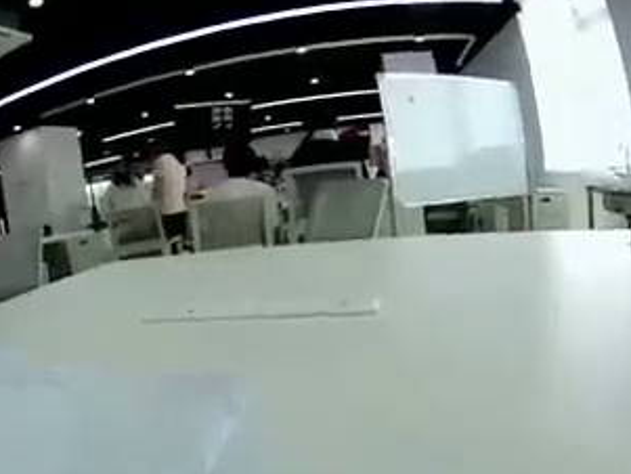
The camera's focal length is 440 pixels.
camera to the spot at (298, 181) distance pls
2527mm
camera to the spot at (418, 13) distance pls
4709mm
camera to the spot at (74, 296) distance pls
734mm
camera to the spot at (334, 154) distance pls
2657mm
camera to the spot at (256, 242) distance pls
2491mm
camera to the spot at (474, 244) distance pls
896mm
